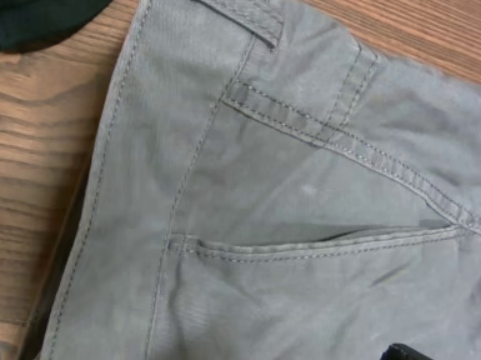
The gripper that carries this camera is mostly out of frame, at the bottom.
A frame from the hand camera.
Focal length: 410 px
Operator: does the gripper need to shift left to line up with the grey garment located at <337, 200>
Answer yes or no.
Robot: No
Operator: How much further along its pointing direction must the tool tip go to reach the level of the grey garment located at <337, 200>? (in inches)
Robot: 5.3 inches
